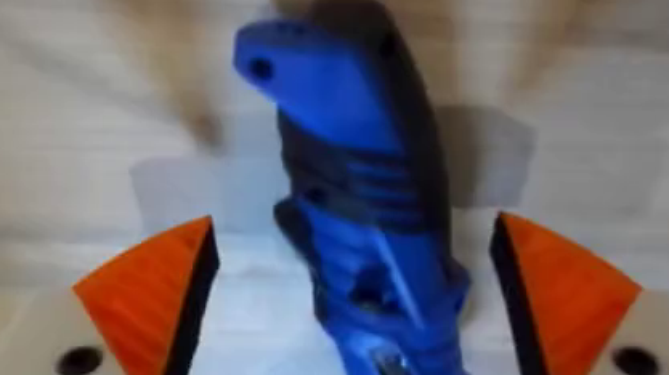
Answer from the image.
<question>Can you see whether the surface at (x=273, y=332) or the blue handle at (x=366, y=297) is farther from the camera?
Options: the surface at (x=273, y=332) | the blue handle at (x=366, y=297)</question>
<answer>the surface at (x=273, y=332)</answer>
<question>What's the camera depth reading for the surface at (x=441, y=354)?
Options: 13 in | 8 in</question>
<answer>8 in</answer>
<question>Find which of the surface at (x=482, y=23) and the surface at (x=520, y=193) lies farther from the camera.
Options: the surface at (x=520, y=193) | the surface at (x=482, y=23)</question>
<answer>the surface at (x=520, y=193)</answer>
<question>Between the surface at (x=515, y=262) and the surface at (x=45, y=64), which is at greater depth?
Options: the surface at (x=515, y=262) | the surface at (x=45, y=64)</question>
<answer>the surface at (x=45, y=64)</answer>
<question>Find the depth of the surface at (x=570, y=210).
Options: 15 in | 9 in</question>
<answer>9 in</answer>
